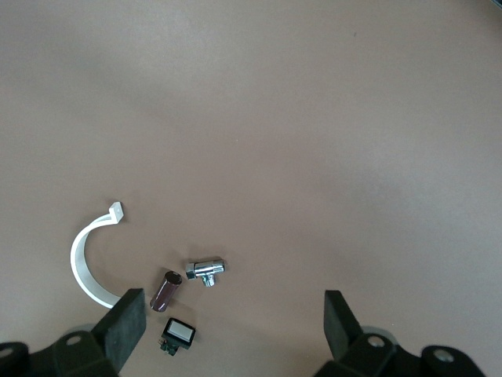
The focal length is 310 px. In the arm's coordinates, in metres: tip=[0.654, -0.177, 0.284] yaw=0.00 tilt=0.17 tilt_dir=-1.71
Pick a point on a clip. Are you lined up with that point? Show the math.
Clip: pixel (85, 267)
Spot straight below the gripper: (250, 183)
Gap right in the picture ≈ -0.272 m
Gap up in the picture ≈ -0.135 m
Picture right, in the arm's axes = (cos(yaw), sin(yaw)) = (cos(0.00), sin(0.00)) = (1.000, 0.000)
Picture up, in the arm's axes = (-sin(yaw), cos(yaw)) = (0.000, 1.000)
Move = gap right × picture right + gap up × picture up = -0.272 × (1.000, 0.000) + (-0.135) × (0.000, 1.000) = (-0.272, -0.135) m
Target = tip + move = (0.654, -0.177) + (-0.272, -0.135) = (0.382, -0.312) m
Distance to move = √((-0.272)² + (-0.135)²) = 0.304 m
Lined up (within 0.02 m)? 0.304 ≥ 0.02, so no
